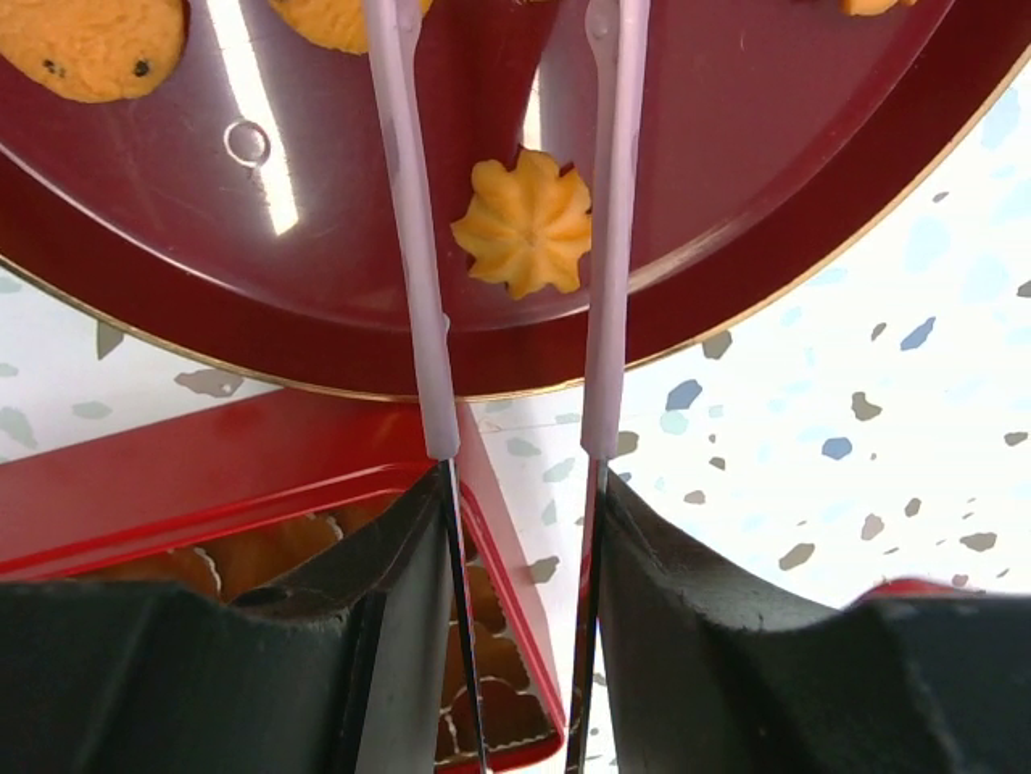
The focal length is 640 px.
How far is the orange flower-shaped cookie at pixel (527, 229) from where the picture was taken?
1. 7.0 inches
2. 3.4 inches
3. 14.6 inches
1.
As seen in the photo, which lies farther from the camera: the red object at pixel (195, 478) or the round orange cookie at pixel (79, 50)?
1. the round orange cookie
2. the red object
2.
